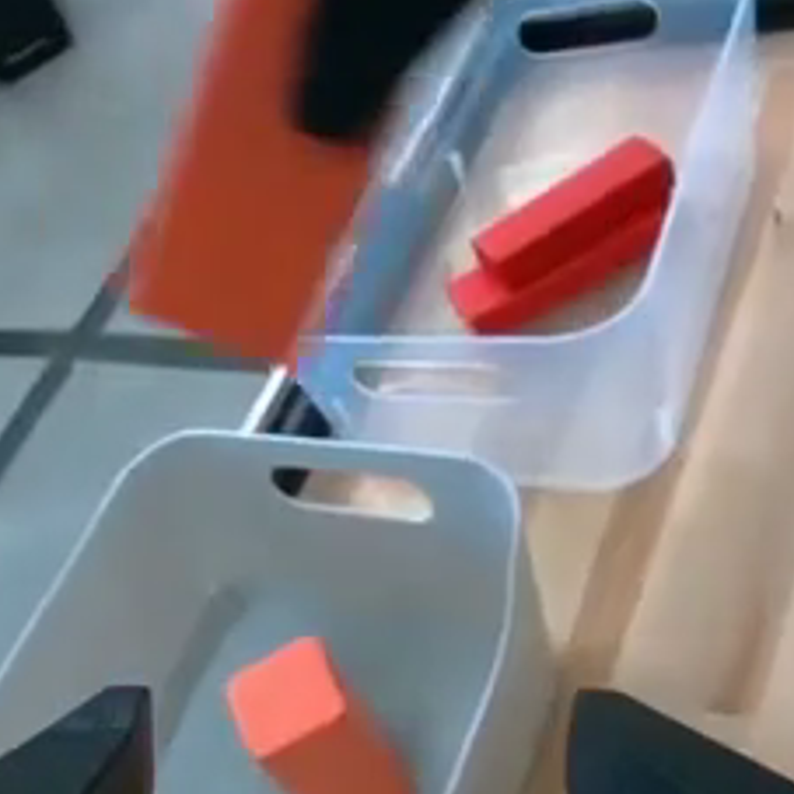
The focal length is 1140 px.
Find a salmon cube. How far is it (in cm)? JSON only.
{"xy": [316, 739], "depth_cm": 30.4}
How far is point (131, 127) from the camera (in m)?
2.627
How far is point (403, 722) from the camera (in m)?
0.355
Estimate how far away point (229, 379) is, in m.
1.884
